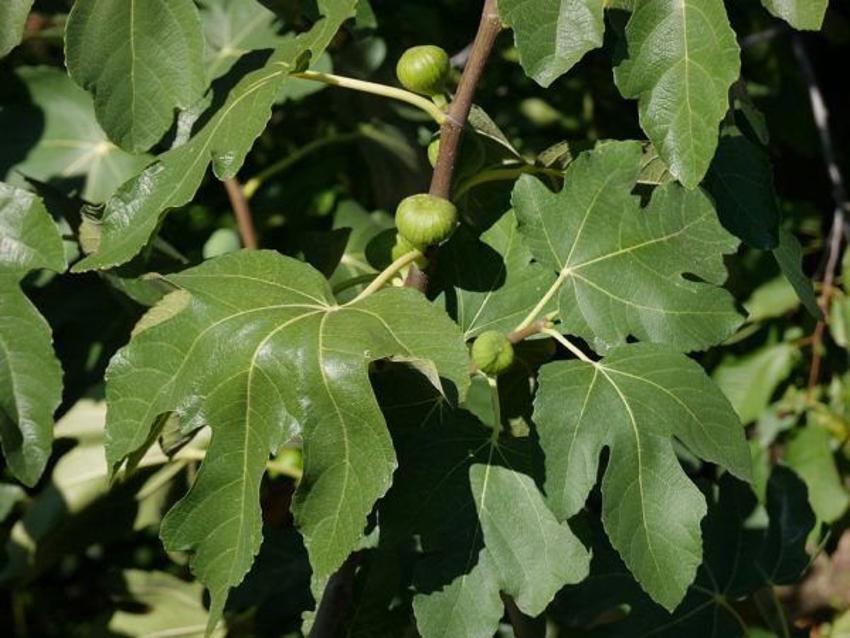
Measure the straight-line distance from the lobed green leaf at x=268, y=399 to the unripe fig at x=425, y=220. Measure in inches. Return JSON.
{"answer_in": 4.3}
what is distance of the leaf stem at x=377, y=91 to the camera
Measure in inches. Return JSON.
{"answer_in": 36.3}
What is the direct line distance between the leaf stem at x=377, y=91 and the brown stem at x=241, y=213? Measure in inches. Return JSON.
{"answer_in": 15.1}
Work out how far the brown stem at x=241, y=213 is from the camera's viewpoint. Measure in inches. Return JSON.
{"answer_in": 50.8}
